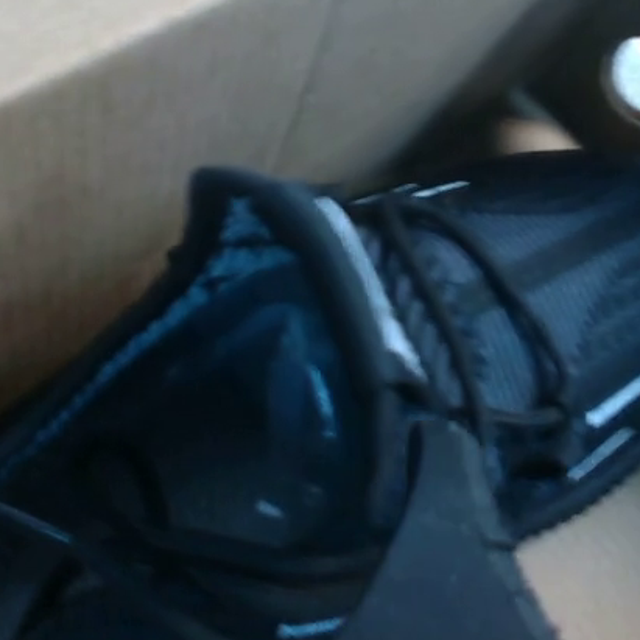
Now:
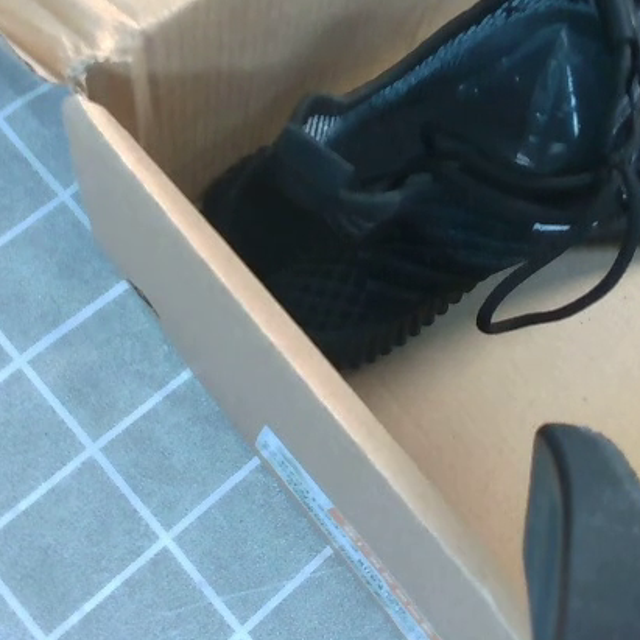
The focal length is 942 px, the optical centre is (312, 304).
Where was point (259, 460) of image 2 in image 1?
out of view
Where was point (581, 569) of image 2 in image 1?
on the gripper
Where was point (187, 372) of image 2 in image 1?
out of view
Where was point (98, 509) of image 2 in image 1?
out of view
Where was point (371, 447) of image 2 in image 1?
out of view
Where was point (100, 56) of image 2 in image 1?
out of view
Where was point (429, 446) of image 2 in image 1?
out of view
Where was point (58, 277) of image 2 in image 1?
out of view
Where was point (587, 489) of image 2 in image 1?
on the gripper
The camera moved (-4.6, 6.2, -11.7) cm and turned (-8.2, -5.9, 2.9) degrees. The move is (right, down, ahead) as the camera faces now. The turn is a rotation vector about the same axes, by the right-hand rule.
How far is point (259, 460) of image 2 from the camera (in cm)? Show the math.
Same point in image 1: out of view, so can't triangulate
Depth by eye ≈ 32.7 cm
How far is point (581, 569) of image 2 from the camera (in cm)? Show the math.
Same point in image 1: it moves with the camera, so can't triangulate
Depth by eye ≈ 7.5 cm
